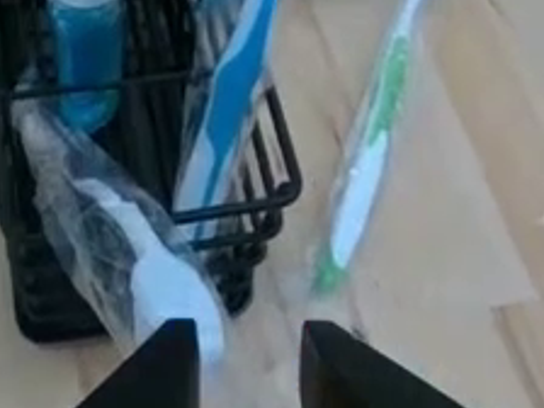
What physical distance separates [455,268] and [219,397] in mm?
105

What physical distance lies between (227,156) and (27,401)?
0.380ft

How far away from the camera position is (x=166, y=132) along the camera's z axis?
12.04 inches

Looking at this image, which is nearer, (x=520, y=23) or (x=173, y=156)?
(x=173, y=156)

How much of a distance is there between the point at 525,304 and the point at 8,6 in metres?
0.231

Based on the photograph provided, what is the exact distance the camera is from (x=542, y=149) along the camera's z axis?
342mm

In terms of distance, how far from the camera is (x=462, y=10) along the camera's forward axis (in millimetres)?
365

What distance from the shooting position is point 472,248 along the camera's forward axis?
31.7 centimetres

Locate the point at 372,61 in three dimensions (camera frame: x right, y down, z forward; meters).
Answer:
(0.041, -0.060, 0.344)

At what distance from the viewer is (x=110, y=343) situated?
27.2 cm

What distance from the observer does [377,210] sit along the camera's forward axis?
315 millimetres

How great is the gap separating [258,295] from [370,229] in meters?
0.053

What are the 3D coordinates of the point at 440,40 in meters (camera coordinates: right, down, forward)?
(0.072, -0.071, 0.356)

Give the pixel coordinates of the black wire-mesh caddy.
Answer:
(125, 66)

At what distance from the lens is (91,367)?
0.876 feet

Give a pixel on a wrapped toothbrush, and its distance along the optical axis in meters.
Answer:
(125, 251), 0.154 meters

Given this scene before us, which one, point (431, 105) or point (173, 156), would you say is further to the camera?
point (431, 105)

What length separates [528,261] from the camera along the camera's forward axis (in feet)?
1.049
